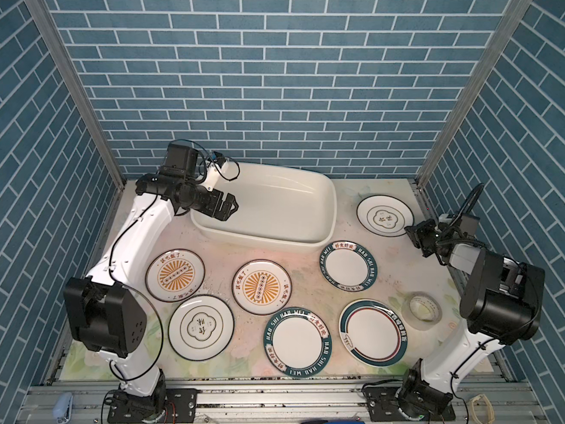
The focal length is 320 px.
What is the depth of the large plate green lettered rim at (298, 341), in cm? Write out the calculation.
Actual size: about 18.0 cm
Endpoints: (264, 341), (332, 341)
Size in the image = 332 - 264 = 68 px
Depth = focal length * actual size / size in the image = 320 * 18.0 / 68 = 84.7 cm
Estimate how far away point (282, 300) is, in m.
0.915
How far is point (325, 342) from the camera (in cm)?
83.8
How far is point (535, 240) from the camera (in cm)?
76.3
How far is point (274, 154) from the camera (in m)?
1.181
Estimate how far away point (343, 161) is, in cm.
120.8
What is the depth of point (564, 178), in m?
0.685
